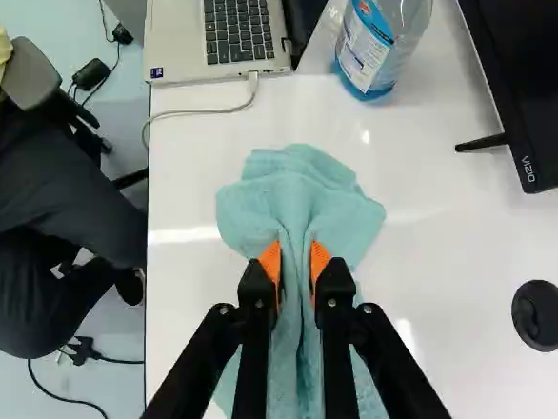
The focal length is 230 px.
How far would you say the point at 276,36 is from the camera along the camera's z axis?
0.36 meters

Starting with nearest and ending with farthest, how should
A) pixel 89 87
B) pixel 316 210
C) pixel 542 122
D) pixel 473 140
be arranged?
1. pixel 316 210
2. pixel 542 122
3. pixel 473 140
4. pixel 89 87

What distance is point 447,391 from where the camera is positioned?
0.25 meters

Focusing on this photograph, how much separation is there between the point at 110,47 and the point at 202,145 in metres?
1.58

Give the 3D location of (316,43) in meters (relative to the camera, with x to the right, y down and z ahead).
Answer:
(0.063, -0.274, 0.372)

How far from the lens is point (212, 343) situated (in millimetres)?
107

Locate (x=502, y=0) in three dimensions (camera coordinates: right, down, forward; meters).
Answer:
(0.292, -0.275, 0.267)

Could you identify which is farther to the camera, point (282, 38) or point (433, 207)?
point (282, 38)

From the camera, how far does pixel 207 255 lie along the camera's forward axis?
0.978ft

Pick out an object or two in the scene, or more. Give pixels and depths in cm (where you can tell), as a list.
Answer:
- laptop [174, 32]: 36.5 cm
- white cable [203, 111]
- white tabletop [435, 261]: 28.6 cm

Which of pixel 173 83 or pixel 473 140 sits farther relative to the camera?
pixel 173 83

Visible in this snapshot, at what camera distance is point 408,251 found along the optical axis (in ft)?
0.95

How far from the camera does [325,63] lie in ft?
1.19

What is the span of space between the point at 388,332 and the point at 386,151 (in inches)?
11.10

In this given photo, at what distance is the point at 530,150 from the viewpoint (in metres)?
0.25

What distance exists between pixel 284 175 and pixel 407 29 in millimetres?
217

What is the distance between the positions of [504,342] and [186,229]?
431mm

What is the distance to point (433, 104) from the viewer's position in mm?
341
